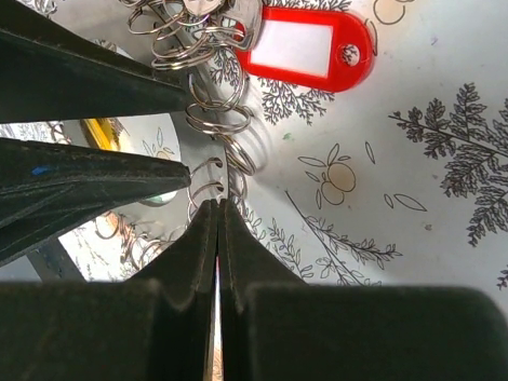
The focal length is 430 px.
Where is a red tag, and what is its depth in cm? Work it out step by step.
Pixel: (303, 46)
Edge pixels: (298, 85), (314, 10)
Span in pixels = √((314 - 298)² + (85 - 10)²) = 77 px
Actual span ≈ 2.2 cm
Depth = focal length × actual span / span in pixels = 430 × 2.2 / 77 = 12.3 cm
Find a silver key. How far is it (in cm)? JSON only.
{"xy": [202, 2], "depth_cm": 14.1}
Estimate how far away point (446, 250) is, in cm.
11.9
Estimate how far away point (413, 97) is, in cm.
11.0
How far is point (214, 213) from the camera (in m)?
0.126
